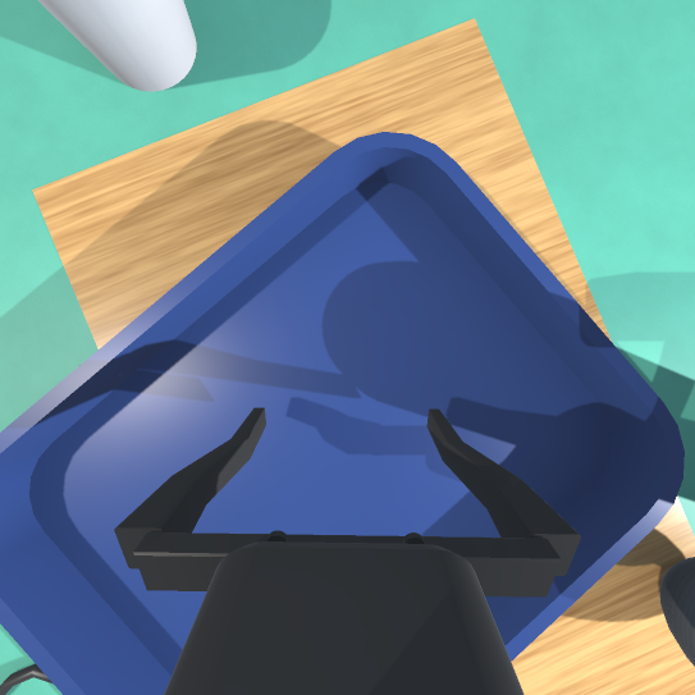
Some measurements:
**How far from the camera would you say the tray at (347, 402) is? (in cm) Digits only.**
15.6

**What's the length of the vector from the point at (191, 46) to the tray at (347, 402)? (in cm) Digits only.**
22.7

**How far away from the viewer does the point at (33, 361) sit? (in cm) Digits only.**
15.2

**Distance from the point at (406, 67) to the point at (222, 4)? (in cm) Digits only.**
11.8

